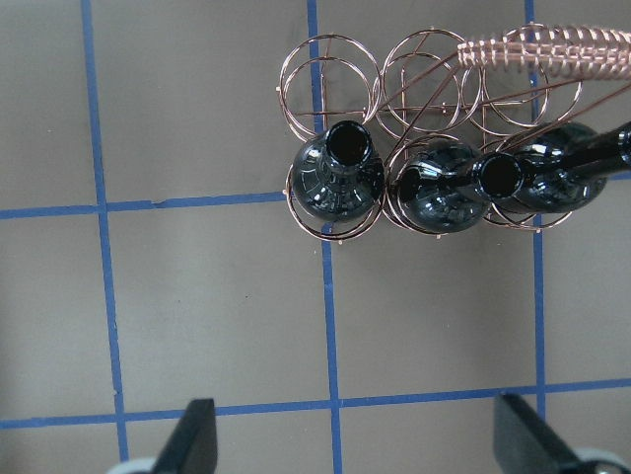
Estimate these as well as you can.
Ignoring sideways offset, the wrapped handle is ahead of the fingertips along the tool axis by 3cm.
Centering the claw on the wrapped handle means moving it 8cm right and 13cm up.
